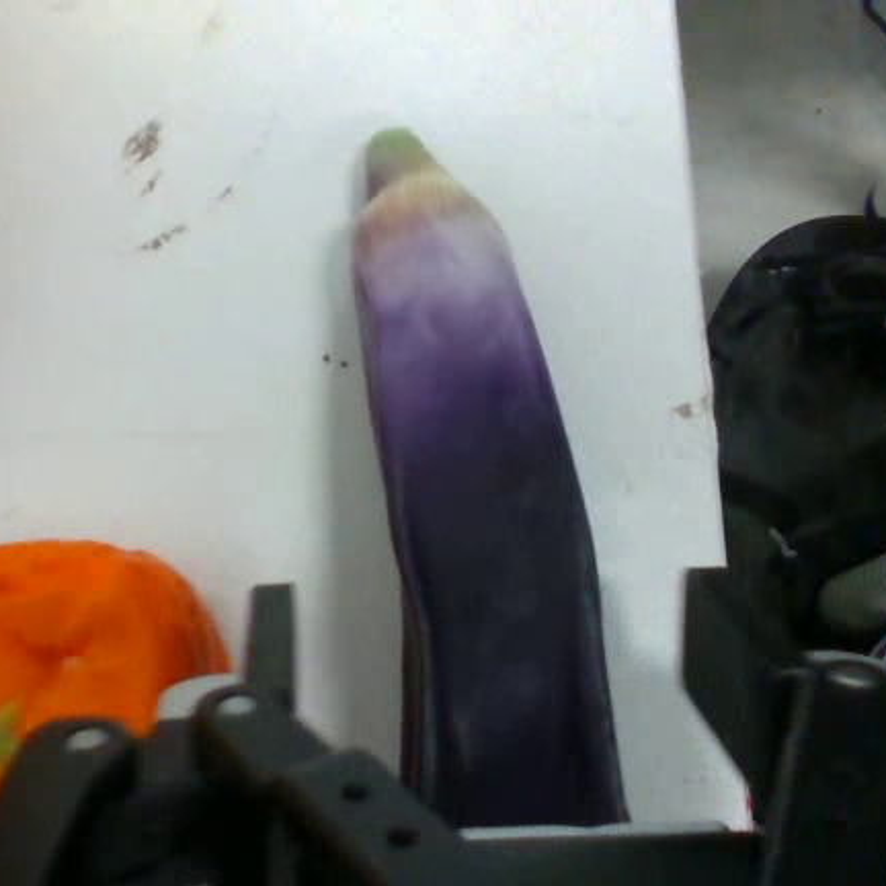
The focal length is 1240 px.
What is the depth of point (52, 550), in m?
0.172
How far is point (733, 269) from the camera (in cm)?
83.1
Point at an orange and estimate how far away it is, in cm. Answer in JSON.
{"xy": [13, 688], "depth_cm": 16.0}
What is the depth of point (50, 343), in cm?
24.1
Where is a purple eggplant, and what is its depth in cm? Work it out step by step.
Pixel: (485, 534)
Endpoints: (386, 490), (573, 467)
Size in pixels = √((573 - 386)² + (490 - 467)²) = 188 px
Real size ≈ 3.2 cm
Depth = focal length · real size / size in pixels = 1240 · 3.2 / 188 = 21.1 cm
